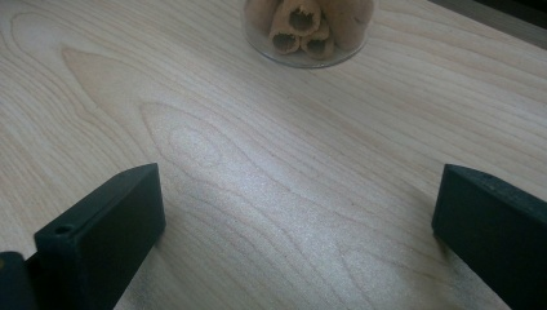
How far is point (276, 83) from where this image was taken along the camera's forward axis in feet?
0.45

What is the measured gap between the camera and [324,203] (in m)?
0.11

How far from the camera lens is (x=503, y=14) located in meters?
0.16

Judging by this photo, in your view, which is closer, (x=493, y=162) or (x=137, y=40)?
(x=493, y=162)

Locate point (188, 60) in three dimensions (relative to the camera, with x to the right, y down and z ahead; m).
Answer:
(-0.043, -0.049, 0.144)

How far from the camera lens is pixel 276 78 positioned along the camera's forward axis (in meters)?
0.14

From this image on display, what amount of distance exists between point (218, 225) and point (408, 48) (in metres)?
0.13

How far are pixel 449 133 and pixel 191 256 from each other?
120mm

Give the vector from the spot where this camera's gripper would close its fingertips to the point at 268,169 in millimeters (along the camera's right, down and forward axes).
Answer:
(-11, 0, 4)

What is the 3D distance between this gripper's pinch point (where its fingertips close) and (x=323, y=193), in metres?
0.01

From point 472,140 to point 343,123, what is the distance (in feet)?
0.19

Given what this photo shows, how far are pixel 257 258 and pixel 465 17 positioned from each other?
176 mm

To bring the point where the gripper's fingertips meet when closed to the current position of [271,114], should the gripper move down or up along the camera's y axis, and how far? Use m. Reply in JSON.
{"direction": "up", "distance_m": 0.025}

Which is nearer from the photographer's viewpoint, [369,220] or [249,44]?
[369,220]

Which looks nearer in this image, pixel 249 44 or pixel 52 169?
pixel 52 169

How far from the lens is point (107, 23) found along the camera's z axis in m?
0.16

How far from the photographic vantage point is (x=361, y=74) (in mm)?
140

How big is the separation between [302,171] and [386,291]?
0.172 ft

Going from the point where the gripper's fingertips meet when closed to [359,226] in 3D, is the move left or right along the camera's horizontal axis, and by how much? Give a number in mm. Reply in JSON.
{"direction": "right", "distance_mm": 24}

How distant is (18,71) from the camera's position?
14.2 centimetres

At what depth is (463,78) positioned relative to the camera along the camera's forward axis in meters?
0.14

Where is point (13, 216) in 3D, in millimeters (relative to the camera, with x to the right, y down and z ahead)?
(-101, 24, 109)

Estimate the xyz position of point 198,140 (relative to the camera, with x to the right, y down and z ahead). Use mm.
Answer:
(-33, -6, 123)

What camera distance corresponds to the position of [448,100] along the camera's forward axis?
132mm

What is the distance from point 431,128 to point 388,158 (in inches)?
1.04
